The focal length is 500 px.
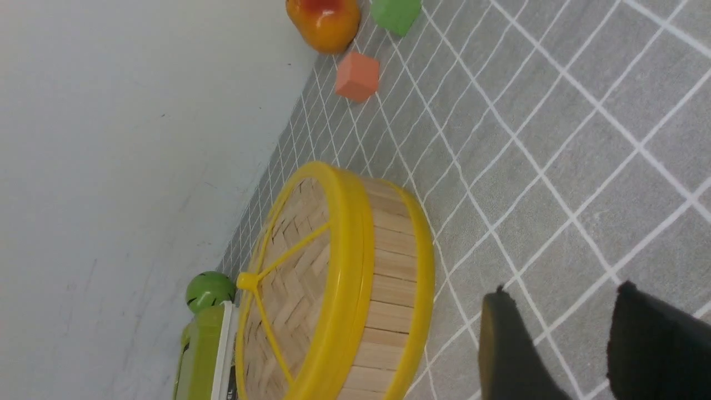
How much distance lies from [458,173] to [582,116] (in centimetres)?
10.6

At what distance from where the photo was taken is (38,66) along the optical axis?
0.690 meters

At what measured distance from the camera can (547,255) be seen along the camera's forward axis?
285 mm

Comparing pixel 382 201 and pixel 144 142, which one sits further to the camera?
pixel 144 142

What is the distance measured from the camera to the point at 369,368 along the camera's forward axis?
1.171ft

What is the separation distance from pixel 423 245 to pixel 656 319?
0.911 feet

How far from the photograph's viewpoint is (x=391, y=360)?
0.358 meters

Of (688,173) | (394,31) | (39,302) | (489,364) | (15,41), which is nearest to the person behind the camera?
(489,364)

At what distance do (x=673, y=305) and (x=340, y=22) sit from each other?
19.19 inches

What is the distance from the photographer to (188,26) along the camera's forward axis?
2.344 ft

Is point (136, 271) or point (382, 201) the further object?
point (136, 271)

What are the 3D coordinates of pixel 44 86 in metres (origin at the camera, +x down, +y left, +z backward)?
(-0.163, 0.434, -0.703)

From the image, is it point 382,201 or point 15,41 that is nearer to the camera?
point 382,201

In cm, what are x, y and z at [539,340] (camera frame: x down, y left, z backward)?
(7.5, -10.0, -27.8)

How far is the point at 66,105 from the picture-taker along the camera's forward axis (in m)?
0.724

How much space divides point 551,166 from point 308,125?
1.446 ft

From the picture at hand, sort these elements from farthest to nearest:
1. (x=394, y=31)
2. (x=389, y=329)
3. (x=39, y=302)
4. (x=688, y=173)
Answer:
(x=39, y=302)
(x=394, y=31)
(x=389, y=329)
(x=688, y=173)

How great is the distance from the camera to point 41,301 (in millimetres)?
866

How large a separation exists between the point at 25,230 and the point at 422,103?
2.278ft

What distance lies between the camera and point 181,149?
0.807 metres

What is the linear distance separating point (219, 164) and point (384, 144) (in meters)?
0.437

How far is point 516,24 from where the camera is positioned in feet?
1.156

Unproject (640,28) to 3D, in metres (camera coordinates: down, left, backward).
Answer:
(-0.092, -0.149, -0.264)
